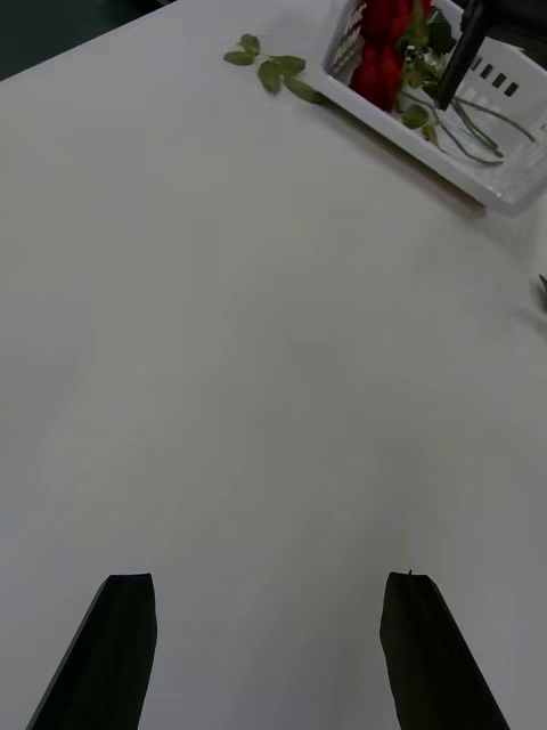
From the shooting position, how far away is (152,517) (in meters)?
0.311

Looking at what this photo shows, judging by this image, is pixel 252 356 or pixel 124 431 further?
pixel 252 356

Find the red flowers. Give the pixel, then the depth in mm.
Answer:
[382,47], 618 mm

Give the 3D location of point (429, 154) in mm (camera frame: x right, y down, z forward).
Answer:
(216, -289, 608)

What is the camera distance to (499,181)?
701 millimetres

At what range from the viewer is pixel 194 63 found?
0.566 meters

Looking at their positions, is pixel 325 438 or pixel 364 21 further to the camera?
pixel 364 21

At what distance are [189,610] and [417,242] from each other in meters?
0.482

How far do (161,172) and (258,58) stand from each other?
302 mm

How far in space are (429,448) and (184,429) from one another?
23.3 centimetres

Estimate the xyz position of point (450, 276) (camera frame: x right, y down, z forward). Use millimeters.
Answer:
(225, -111, 558)

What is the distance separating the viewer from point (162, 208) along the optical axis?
439 mm

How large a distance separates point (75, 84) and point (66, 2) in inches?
69.39

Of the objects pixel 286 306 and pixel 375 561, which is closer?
pixel 375 561

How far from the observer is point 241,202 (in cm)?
48.2

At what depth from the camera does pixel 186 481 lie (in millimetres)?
330

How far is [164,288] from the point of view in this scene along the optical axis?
0.398 m

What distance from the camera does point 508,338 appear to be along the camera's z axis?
546 millimetres
